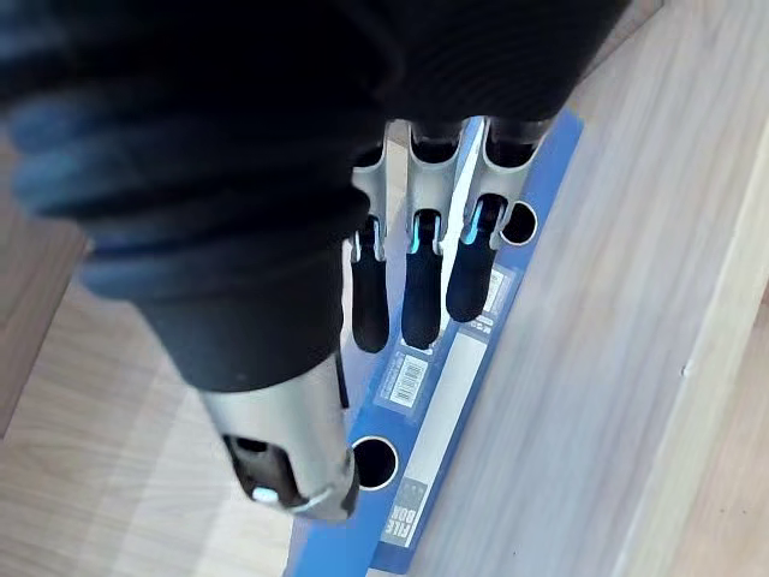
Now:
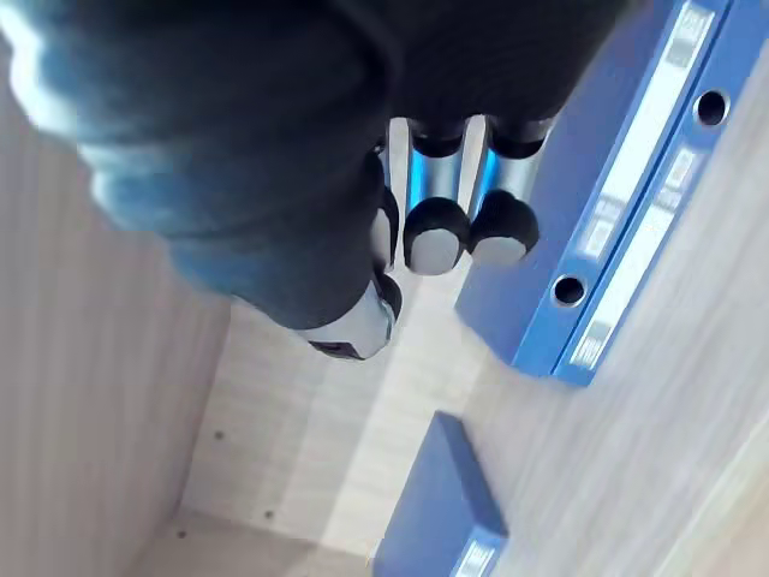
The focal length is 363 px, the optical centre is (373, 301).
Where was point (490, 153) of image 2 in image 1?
on the gripper
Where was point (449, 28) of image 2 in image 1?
on the gripper
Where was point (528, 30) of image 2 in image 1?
on the gripper
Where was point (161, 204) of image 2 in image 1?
moved
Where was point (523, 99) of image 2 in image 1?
on the gripper
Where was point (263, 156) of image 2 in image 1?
on the gripper
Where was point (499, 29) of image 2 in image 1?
on the gripper
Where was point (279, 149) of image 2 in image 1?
on the gripper
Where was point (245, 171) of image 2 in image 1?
on the gripper
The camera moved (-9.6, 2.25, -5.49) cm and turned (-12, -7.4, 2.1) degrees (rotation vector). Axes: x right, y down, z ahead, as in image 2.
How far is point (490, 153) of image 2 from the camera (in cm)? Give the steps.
Match in image 1: it moves with the camera, so can't triangulate
Depth by eye ≈ 12.0 cm
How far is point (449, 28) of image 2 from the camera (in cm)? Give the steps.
Match in image 1: it moves with the camera, so can't triangulate
Depth by eye ≈ 5.6 cm
